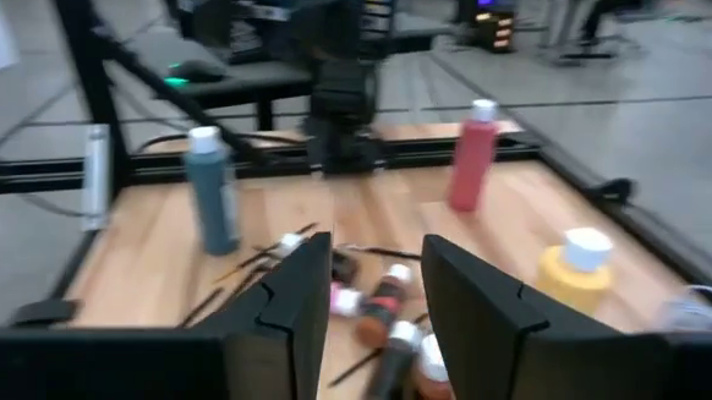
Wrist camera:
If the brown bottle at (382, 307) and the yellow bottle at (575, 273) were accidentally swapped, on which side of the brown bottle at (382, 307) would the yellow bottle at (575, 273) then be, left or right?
Left
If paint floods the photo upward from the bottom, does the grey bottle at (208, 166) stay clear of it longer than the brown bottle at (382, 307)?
Yes
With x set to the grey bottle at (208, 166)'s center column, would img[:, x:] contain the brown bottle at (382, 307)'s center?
Yes
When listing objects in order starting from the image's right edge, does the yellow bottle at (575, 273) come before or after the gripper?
Before
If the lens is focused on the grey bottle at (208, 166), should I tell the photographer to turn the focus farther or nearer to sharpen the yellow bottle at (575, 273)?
Nearer
